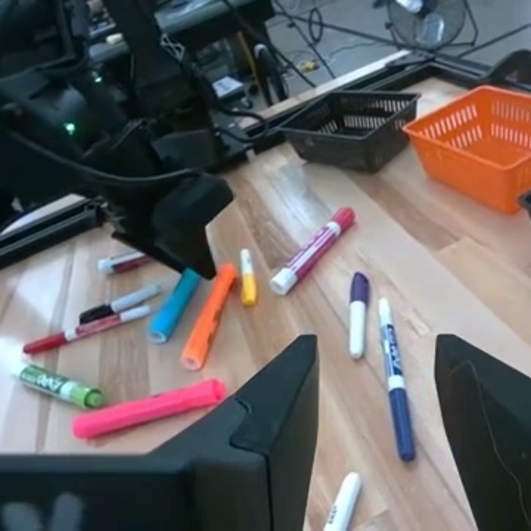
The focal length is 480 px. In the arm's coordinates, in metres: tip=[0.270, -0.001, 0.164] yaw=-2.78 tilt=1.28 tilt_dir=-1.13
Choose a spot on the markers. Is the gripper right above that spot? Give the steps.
Markers: at (393, 375)
Spot straight below the gripper: below the picture
Gap right in the picture ≈ -0.013 m
Gap up in the picture ≈ 0.134 m
Picture right, in the arm's axes = (cos(yaw), sin(yaw)) = (cos(-2.78), sin(-2.78)) = (-0.935, -0.354)
Picture up, in the arm's axes = (-sin(yaw), cos(yaw)) = (0.354, -0.935)
Move = gap right × picture right + gap up × picture up = -0.013 × (-0.935, -0.354) + 0.134 × (0.354, -0.935) = (0.060, -0.121) m
New position = tip + move = (0.270, -0.001) + (0.060, -0.121) = (0.330, -0.122) m
Distance to move = √(0.060² + (-0.121)²) = 0.135 m
Lined up (within 0.02 m)? 0.135 ≥ 0.02, so no
